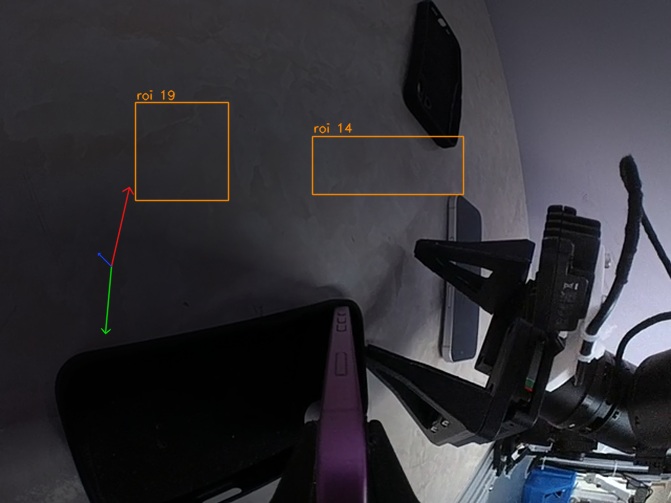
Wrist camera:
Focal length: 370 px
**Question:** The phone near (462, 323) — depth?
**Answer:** 308 mm

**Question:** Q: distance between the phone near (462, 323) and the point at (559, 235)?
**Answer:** 196 mm

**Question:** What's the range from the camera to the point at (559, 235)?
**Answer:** 126 mm

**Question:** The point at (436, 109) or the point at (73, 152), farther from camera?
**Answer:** The point at (436, 109)

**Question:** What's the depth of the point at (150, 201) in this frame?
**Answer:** 124 mm

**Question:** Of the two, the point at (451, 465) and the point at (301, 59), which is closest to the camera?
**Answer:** The point at (301, 59)

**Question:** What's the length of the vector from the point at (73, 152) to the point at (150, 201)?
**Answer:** 35 mm

